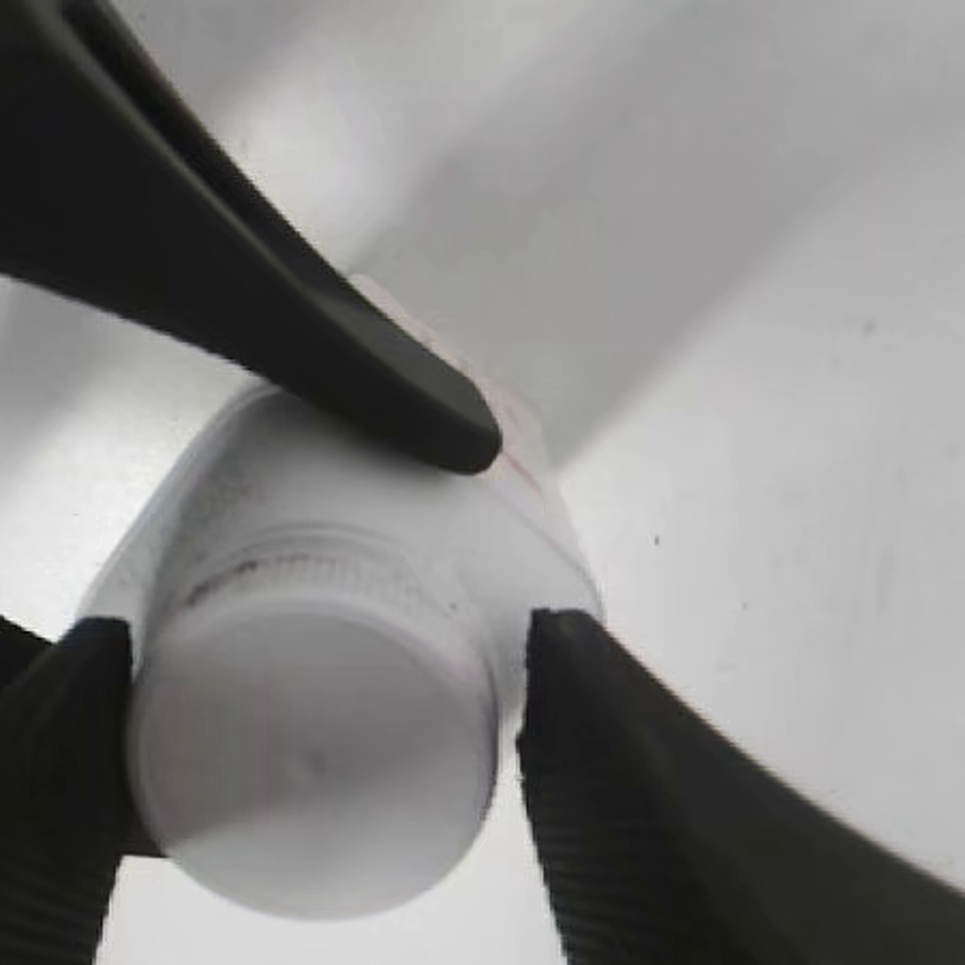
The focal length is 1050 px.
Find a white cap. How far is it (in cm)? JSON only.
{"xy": [315, 711], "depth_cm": 10.5}
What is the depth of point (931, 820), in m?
0.23
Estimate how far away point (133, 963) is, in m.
0.27
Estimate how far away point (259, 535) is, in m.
0.12
